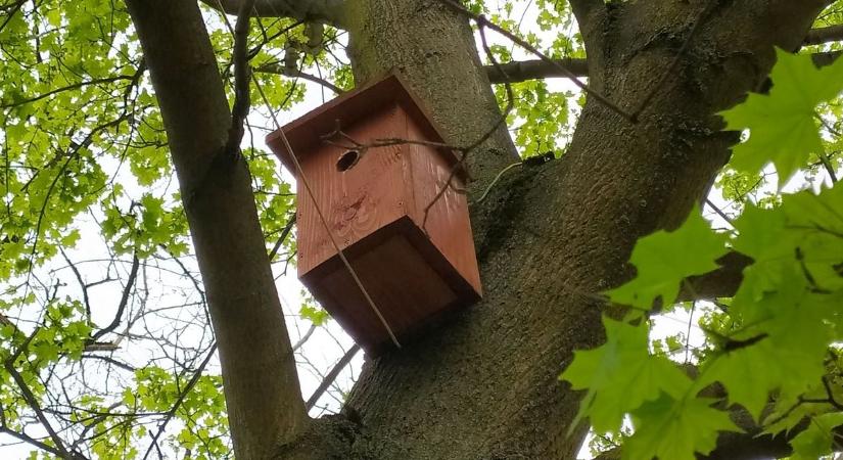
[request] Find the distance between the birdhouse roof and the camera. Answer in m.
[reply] 1.65 m.
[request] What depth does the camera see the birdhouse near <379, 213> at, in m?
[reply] 1.50 m.
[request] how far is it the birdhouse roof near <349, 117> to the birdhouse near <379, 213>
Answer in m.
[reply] 0.20 m.
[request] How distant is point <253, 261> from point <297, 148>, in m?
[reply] 0.26 m.
